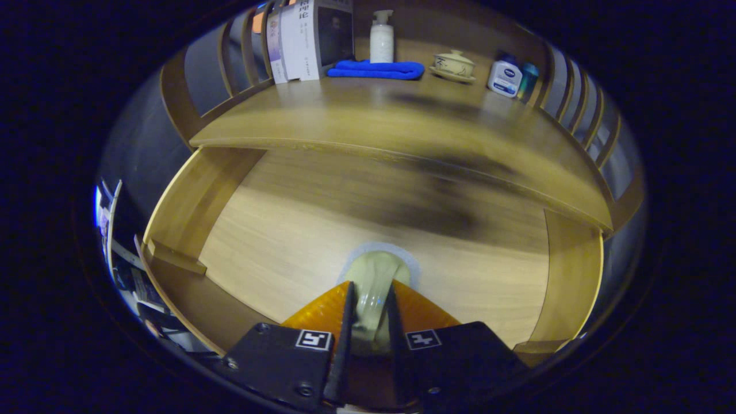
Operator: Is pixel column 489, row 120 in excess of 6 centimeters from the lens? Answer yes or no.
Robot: yes
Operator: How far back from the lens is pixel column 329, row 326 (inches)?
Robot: 2.9 inches
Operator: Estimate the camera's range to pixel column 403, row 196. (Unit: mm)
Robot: 216 millimeters
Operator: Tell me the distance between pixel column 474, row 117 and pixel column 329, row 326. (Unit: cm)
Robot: 21.2 centimeters
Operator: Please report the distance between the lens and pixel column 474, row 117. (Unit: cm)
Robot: 13.2 centimeters
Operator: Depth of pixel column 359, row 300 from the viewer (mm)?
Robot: 116 millimeters
